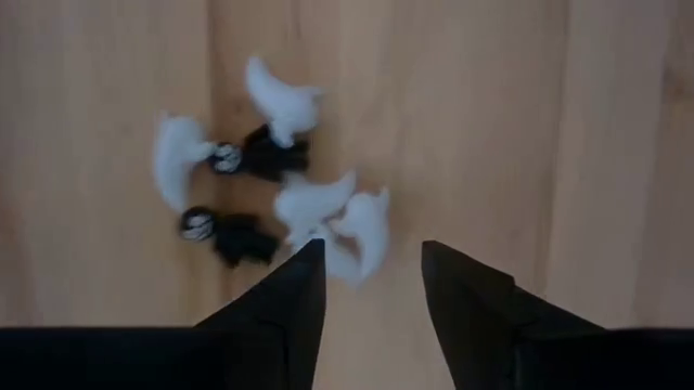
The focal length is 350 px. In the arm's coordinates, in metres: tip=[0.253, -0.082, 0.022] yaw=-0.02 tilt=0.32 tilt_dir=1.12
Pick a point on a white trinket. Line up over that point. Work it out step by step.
White trinket: at (363, 226)
Where the gripper would land: (367, 243)
Offset right in the picture ≈ -0.002 m
Offset up in the picture ≈ 0.007 m
Picture right, in the arm's axes = (cos(yaw), sin(yaw)) = (cos(-0.02), sin(-0.02)) = (1.000, -0.020)
Picture up, in the arm's axes = (-sin(yaw), cos(yaw)) = (0.020, 1.000)
Move = offset right × picture right + offset up × picture up = -0.002 × (1.000, -0.020) + 0.007 × (0.020, 1.000) = (-0.002, 0.007) m
New position = tip + move = (0.253, -0.082) + (-0.002, 0.007) = (0.251, -0.075) m
Length of the move = √((-0.002)² + 0.007²) = 0.007 m
Lined up to begin with (within 0.02 m)? 0.007 < 0.02, so yes
